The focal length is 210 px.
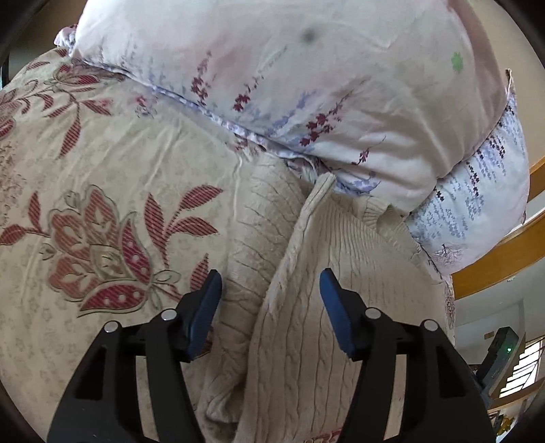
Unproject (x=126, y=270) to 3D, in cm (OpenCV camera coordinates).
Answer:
(-7.9, 2.6, 9.4)

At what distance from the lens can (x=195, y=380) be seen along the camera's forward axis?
0.09m

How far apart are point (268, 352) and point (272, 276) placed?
48 mm

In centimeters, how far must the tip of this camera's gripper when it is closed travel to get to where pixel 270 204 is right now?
4.9

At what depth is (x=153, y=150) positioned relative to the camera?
0.13m

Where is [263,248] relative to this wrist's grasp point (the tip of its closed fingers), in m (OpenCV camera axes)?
(-0.005, -0.018, 0.001)

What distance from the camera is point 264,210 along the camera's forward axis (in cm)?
14.1

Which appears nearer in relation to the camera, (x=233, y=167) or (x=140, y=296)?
(x=140, y=296)

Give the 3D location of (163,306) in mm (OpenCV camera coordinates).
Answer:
(-59, 46, 98)

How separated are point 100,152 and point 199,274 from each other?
0.11m

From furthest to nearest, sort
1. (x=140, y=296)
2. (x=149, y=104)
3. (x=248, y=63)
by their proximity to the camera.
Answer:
(x=149, y=104) → (x=248, y=63) → (x=140, y=296)

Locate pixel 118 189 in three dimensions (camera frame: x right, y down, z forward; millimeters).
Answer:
(-97, -21, 107)

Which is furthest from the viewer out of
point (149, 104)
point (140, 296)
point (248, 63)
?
point (149, 104)

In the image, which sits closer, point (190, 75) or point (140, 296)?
point (140, 296)

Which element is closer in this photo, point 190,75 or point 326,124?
point 190,75

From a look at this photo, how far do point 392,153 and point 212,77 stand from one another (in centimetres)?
17.9

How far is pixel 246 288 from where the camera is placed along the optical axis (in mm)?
116

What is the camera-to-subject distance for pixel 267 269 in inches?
5.02

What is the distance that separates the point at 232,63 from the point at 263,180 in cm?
9.2

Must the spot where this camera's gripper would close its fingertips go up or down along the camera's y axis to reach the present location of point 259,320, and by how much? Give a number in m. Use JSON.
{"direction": "down", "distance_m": 0.021}

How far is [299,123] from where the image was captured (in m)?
0.16

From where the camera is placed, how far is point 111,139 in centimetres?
11.3

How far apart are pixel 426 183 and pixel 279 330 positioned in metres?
0.25

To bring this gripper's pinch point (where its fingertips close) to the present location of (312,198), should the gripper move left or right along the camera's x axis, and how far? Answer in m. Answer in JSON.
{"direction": "right", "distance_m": 0.033}

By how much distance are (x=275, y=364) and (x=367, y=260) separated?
0.504ft

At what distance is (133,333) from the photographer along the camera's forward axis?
2.54 inches

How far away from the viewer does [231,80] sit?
0.422 ft
